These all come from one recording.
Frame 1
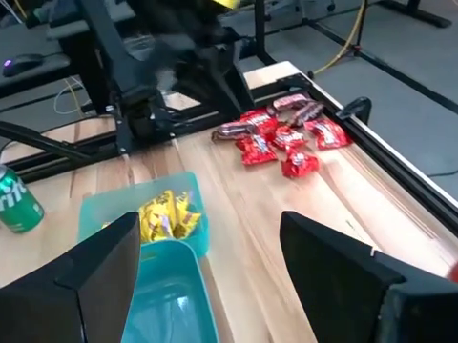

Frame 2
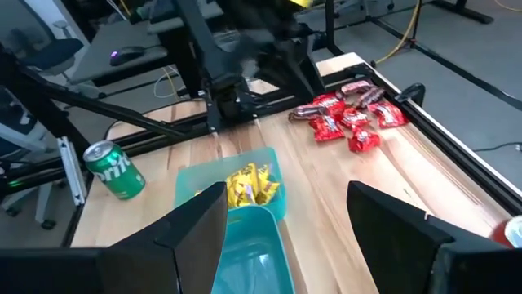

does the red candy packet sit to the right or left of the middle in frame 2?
right

